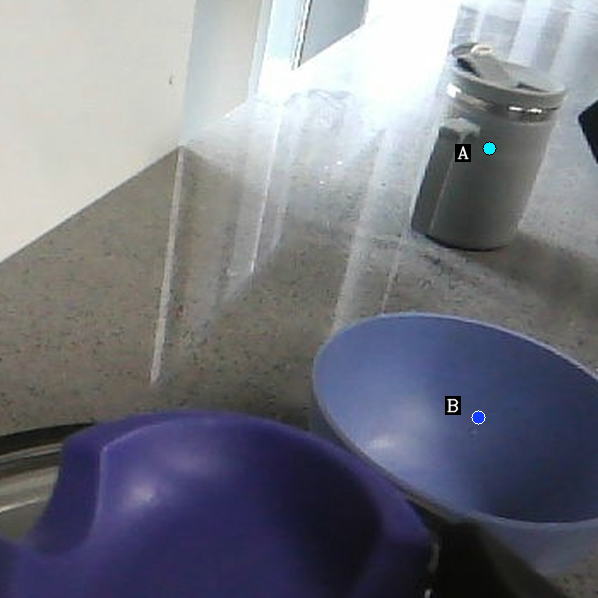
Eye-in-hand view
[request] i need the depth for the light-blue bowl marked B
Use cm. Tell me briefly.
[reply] Maybe 44.3 centimetres.
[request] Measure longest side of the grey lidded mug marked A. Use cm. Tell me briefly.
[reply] I make the grey lidded mug marked A about 14.3 centimetres.
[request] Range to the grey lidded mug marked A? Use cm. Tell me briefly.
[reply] Maybe 61.1 centimetres.
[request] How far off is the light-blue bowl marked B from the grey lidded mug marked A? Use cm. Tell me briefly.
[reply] About 25.2 centimetres apart.
